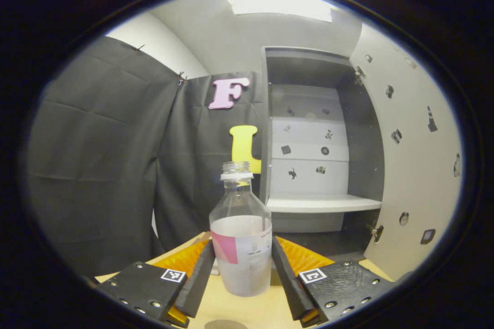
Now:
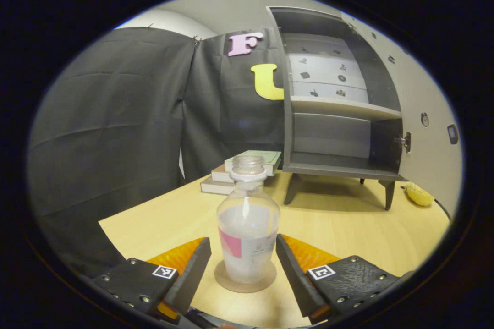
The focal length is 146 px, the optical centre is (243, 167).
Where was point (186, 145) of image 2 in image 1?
[159, 208]
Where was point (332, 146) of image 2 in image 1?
[306, 226]
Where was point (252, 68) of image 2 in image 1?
[231, 129]
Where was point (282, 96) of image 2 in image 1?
[258, 169]
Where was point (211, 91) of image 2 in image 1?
[187, 153]
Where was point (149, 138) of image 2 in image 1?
[122, 198]
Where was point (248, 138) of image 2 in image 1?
hidden
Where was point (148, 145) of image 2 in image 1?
[120, 205]
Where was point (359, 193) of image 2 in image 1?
hidden
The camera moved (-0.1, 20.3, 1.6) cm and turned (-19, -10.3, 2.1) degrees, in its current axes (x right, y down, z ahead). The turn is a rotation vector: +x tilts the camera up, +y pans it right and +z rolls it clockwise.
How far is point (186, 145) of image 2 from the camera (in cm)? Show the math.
Same point in image 1: (159, 208)
Lens distortion: too large to triangulate
Estimated depth: about 107.8 cm
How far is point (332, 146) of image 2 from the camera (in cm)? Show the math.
Same point in image 1: (306, 226)
Lens distortion: too large to triangulate
Estimated depth: about 55.4 cm
